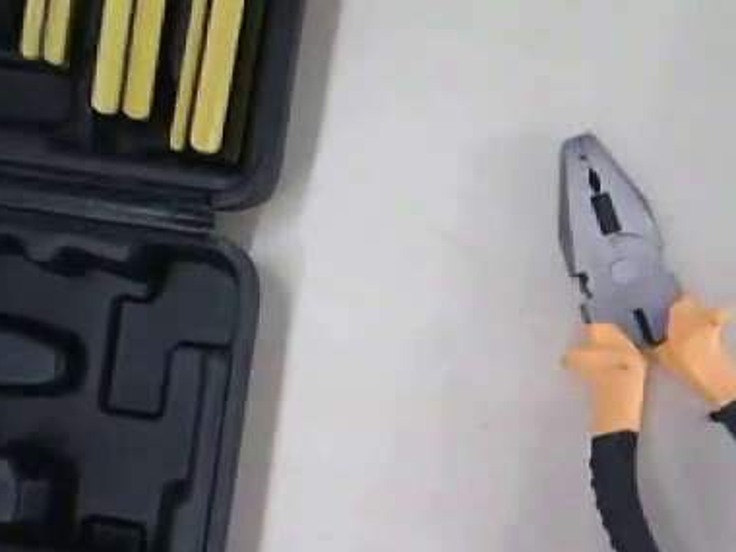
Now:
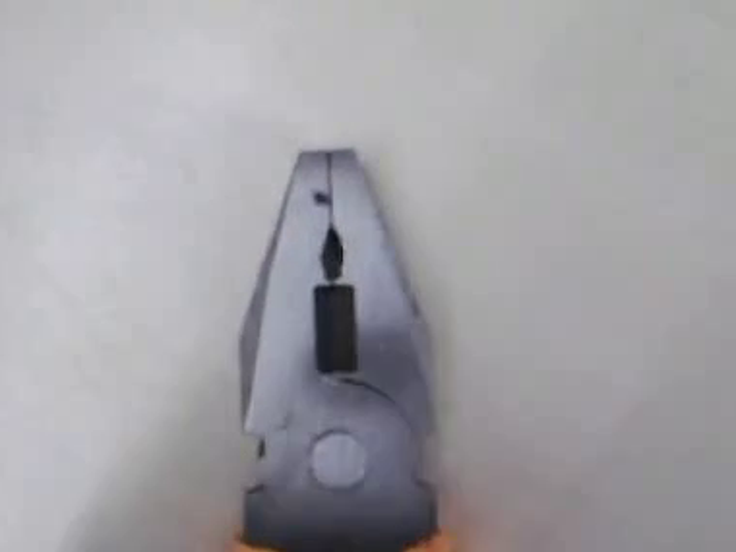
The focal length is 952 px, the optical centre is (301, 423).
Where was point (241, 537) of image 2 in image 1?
[587, 322]
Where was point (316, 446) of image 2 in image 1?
[612, 268]
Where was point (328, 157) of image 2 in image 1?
[579, 139]
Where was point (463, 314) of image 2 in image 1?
[659, 194]
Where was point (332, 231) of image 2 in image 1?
[591, 170]
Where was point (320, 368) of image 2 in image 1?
[604, 233]
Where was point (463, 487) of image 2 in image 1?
[684, 276]
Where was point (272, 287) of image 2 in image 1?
[571, 203]
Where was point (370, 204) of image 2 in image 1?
[606, 152]
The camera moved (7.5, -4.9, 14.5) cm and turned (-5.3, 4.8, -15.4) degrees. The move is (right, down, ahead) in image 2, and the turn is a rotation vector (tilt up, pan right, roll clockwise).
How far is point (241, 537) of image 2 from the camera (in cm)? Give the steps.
Match in image 1: (587, 322)
Lens distortion: small
Corrected for the turn = (587, 322) rotated by (5.3, -4.8, 15.4) degrees = (533, 305)
Shift in x = 533 - 241 = 292 px
Pixels from centre = 533 - 301 = 232 px
Depth = (focal length * move right - pixels from centre * move ahead) / shift = (952 * 7.5 - 232 * 14.5) / 292 = (7140 - 3364) / 292 = 3776 / 292 = 12.9 cm
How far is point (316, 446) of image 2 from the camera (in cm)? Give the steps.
Match in image 1: (612, 268)
Lens distortion: small
Corrected for the turn = (612, 268) rotated by (5.3, -4.8, 15.4) degrees = (572, 260)
Shift in x = 572 - 316 = 256 px
Pixels from centre = 572 - 301 = 271 px
Depth = (focal length * move right - pixels from centre * move ahead) / shift = (952 * 7.5 - 271 * 14.5) / 256 = (7140 - 3929.5) / 256 = 3210.5 / 256 = 12.5 cm
